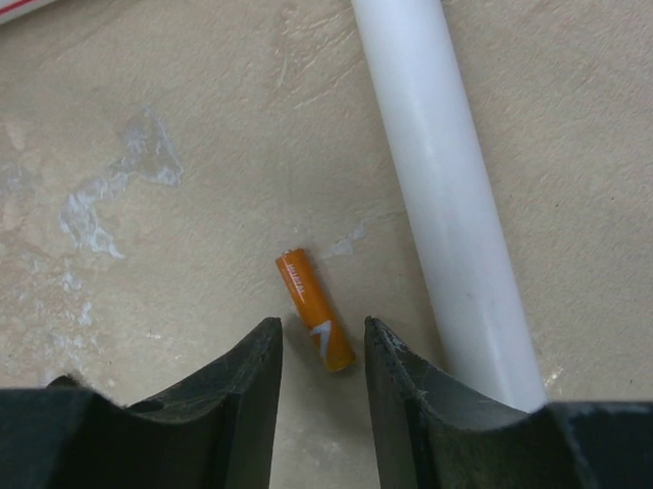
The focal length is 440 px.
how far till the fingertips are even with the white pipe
15 millimeters

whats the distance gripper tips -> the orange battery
5 millimeters

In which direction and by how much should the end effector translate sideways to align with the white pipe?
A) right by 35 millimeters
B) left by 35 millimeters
A

